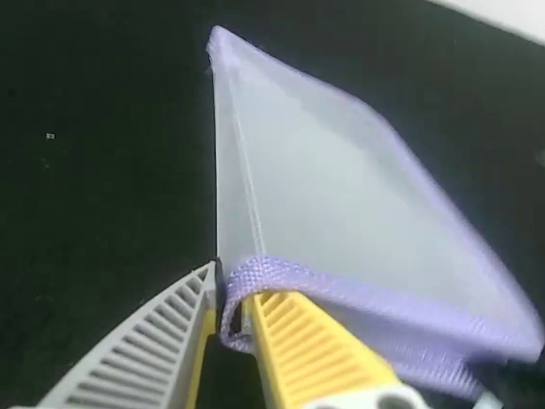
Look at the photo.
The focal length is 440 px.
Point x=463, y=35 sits 0.447 m from the camera.
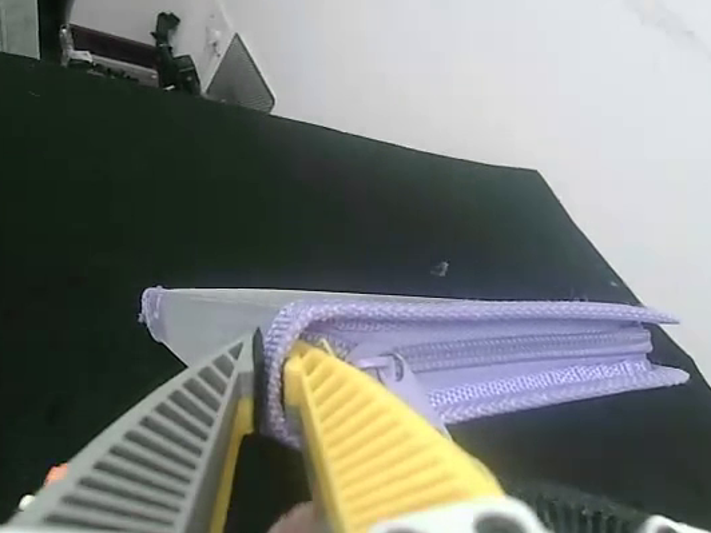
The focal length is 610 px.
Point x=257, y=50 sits 1.355 m from the camera.
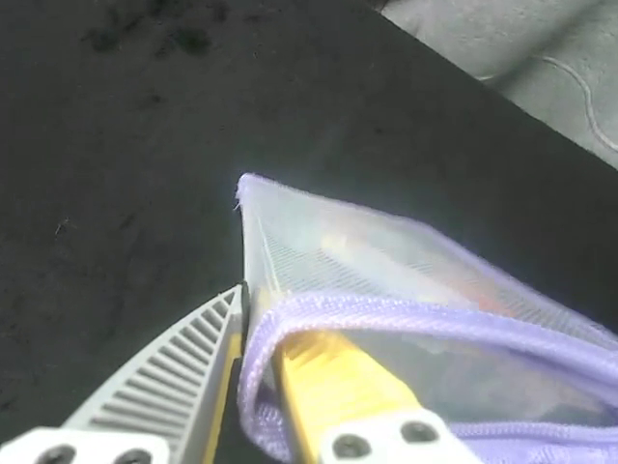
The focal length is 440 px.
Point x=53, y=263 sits 0.260 m from the camera.
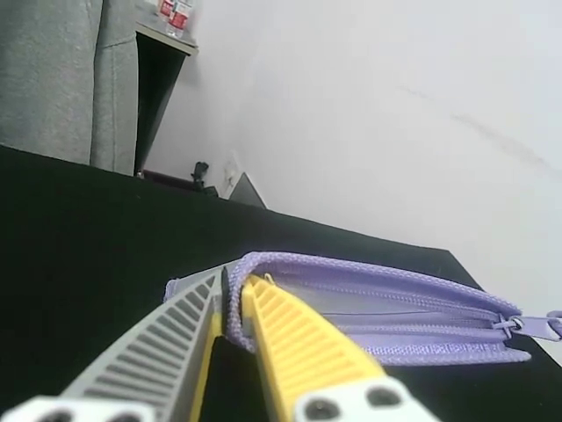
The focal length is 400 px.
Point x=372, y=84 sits 0.974 m from the camera.
